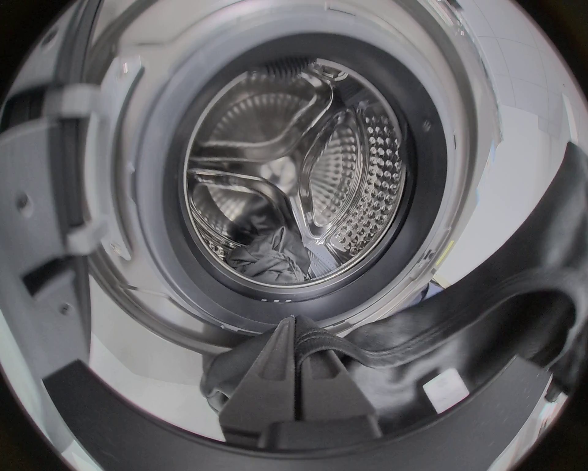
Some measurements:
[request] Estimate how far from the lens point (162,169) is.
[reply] 2.7 in
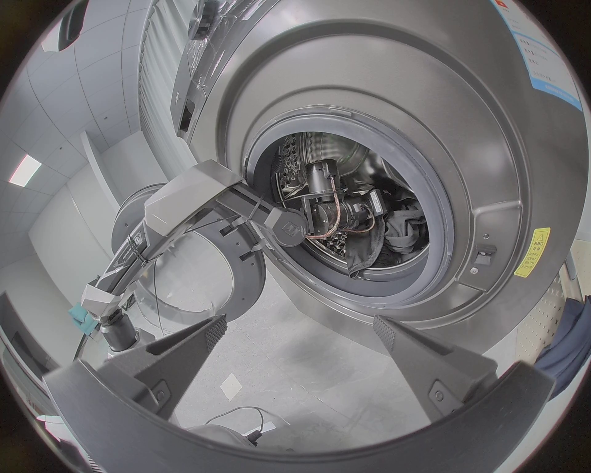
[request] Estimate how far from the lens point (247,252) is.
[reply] 14.2 in
